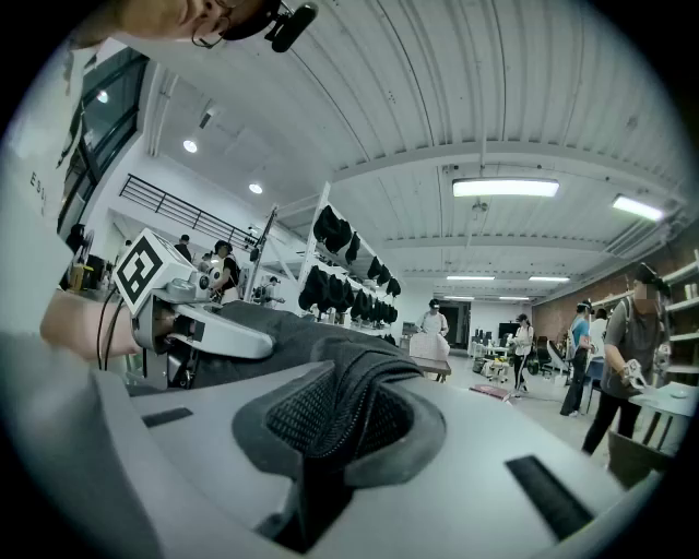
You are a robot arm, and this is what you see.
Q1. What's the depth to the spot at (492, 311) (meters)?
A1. about 4.26 m

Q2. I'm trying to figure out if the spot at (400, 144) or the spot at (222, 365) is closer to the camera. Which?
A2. the spot at (222, 365)

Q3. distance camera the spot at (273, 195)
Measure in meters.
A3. about 2.52 m

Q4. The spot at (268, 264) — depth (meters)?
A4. about 1.22 m

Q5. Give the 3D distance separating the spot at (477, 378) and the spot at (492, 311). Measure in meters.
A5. about 2.35 m

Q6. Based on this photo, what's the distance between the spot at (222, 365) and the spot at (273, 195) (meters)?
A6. about 3.08 m

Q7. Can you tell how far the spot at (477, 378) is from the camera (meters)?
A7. about 3.06 m

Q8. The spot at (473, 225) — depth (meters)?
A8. about 1.97 m

